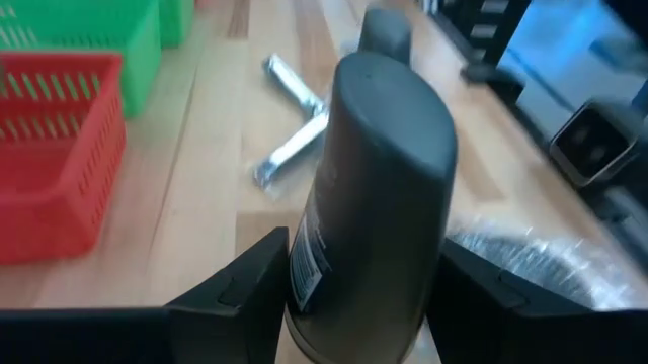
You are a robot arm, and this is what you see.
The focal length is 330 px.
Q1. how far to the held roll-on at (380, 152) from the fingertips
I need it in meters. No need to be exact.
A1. That's about 0.06 meters.

